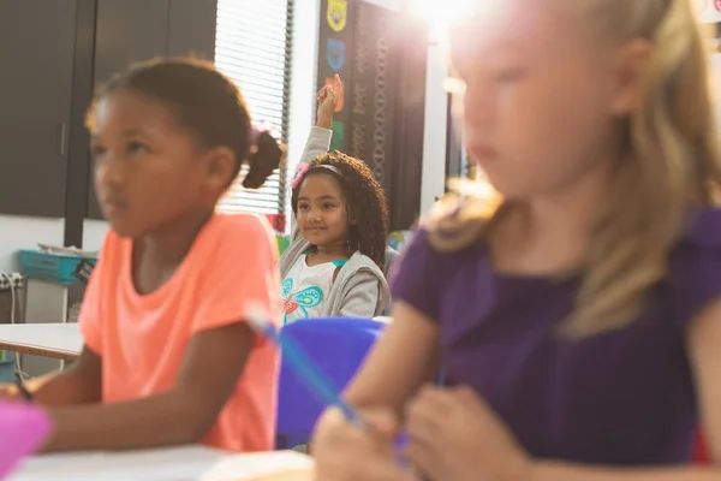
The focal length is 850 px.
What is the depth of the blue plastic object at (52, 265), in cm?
408.6
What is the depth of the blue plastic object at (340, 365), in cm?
125.4
